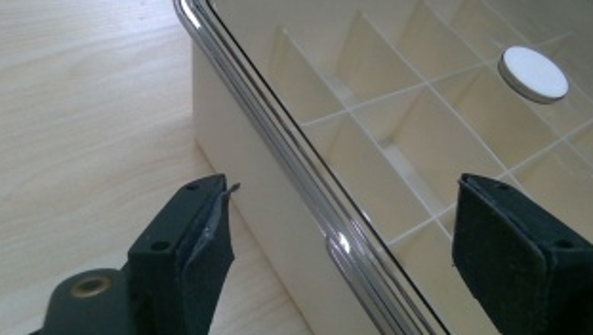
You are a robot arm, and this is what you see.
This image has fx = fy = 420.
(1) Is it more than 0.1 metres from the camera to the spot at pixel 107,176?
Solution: Yep.
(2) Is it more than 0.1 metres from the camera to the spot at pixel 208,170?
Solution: Yep.
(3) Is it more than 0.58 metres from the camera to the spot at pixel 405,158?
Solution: Nope.
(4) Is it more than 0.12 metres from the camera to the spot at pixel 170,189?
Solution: Yep.
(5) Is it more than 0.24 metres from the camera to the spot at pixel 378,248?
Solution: Nope.
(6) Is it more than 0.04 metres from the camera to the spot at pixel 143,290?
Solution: Yep.
